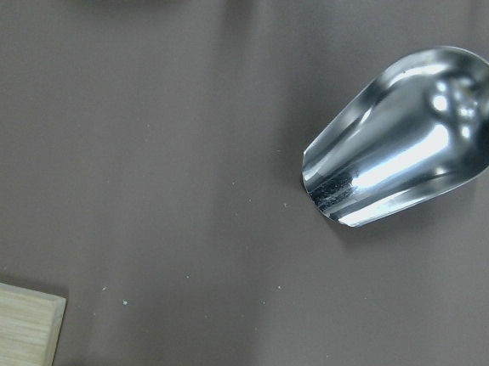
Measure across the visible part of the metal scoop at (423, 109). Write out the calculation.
Real size ≈ 9.8 cm
Edges: (402, 58), (457, 187)
Size in pixels = √((457 - 402)² + (187 - 58)²) = 140 px
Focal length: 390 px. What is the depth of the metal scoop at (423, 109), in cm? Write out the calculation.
Distance from the camera = focal length · real size / size in pixels = 390 · 9.8 / 140 = 27.3 cm
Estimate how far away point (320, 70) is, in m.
0.313
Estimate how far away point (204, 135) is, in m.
0.311
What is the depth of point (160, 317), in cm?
29.8
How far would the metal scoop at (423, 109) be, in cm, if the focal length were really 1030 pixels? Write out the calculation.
Distance from the camera = focal length · real size / size in pixels = 1030 · 9.8 / 140 = 72.1 cm
